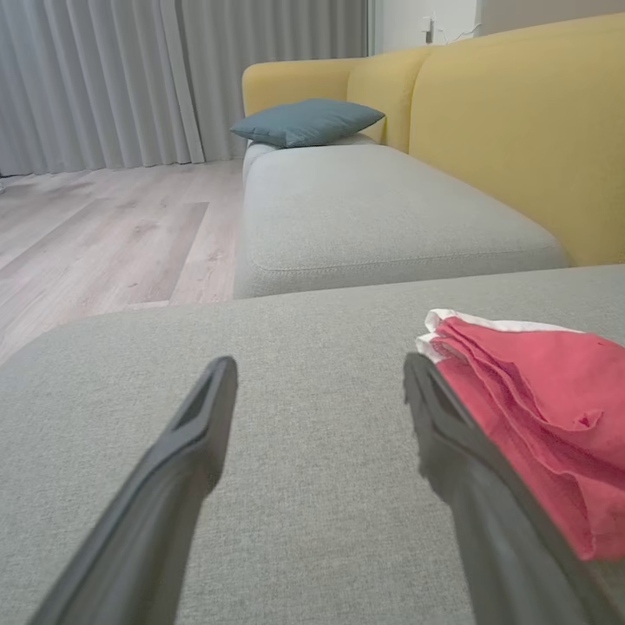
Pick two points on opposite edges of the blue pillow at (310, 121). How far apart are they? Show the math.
True span ≈ 63.9 cm
Opposite edges: (232, 128), (383, 116)
Span in pixels = √((383 − 232)² + (128 − 116)²) = 151 px
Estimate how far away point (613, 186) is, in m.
0.647
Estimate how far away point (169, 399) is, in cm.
32.8
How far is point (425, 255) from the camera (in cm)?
66.8
